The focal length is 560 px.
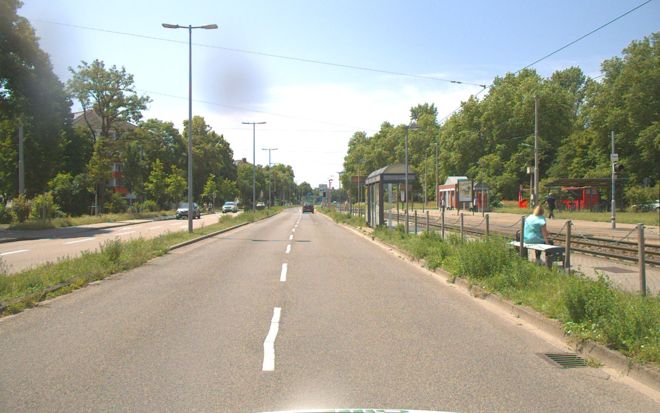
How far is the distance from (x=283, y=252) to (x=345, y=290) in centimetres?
696

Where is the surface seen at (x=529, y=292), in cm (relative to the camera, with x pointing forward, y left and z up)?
(825, -289, -126)

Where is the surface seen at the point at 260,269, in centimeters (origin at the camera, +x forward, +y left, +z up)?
(1224, 166, -141)

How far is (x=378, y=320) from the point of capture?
731 cm

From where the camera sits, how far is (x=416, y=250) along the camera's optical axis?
1468cm

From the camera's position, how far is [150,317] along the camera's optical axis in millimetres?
7236

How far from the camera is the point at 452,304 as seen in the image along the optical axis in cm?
848

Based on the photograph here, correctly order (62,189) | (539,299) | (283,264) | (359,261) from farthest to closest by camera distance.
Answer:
1. (62,189)
2. (359,261)
3. (283,264)
4. (539,299)

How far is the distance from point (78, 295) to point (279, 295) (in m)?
3.16

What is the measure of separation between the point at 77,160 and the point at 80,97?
753cm

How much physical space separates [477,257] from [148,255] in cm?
815

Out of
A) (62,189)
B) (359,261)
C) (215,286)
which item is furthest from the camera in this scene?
(62,189)

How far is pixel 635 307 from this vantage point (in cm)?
605

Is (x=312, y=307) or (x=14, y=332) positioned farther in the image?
(x=312, y=307)

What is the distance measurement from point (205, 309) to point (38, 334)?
2.23m

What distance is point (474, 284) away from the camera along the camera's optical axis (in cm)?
979

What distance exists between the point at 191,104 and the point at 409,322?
19.0m

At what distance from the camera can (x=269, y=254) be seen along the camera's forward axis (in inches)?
627

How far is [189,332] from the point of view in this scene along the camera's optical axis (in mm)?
6545

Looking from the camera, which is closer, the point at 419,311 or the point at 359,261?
the point at 419,311

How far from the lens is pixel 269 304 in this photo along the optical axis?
8385mm

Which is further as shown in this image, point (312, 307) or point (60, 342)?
point (312, 307)

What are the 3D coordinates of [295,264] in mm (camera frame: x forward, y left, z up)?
(13650, 993, -1425)
